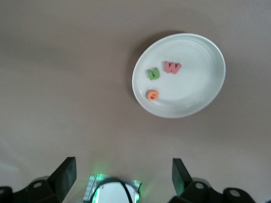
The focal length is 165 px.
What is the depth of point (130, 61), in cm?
35.1
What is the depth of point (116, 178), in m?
0.60
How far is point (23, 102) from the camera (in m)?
0.41
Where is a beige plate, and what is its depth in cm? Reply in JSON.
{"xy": [199, 99], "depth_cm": 39.5}
